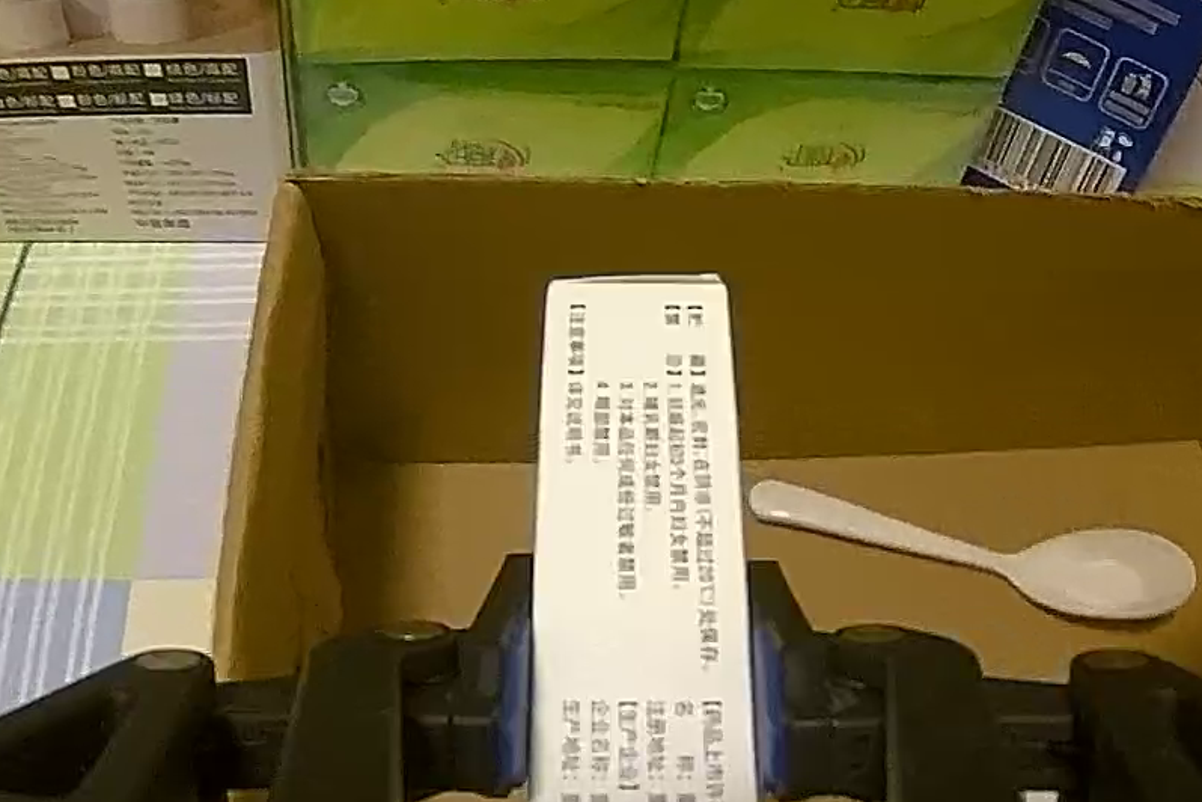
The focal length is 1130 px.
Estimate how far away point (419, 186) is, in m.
0.27
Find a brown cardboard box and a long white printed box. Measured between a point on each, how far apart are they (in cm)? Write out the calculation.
Brown cardboard box: at (991, 368), depth ≈ 35.5 cm
Long white printed box: at (640, 695), depth ≈ 12.3 cm
Offset across the image ≈ 11.5 cm
Depth offset = 35.5 - 12.3 = 23.2 cm
Straight-line distance = sqrt(offset across the image^2 + depth offset^2) = sqrt(11.5^2 + 23.2^2) = 25.9 cm
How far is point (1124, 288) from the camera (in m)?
0.33
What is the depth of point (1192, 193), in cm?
52.6
